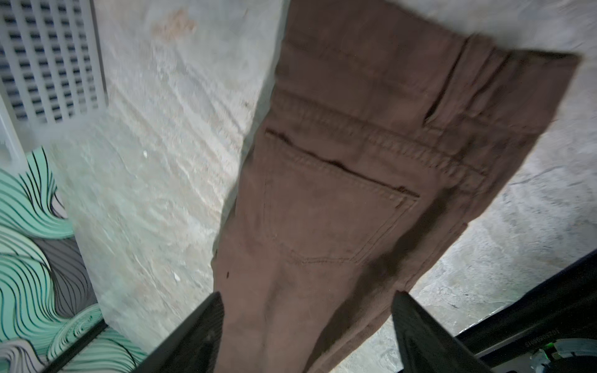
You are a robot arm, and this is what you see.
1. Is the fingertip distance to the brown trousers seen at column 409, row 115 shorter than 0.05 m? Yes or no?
No.
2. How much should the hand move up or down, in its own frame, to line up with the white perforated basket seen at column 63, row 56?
Move the gripper 10.0 cm up.
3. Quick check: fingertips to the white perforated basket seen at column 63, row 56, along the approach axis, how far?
18.1 cm from the fingertips.
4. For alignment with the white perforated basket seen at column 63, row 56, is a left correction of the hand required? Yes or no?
Yes.
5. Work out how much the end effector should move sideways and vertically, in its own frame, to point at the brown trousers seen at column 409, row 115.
Move the gripper 7.2 cm right and 6.2 cm up.
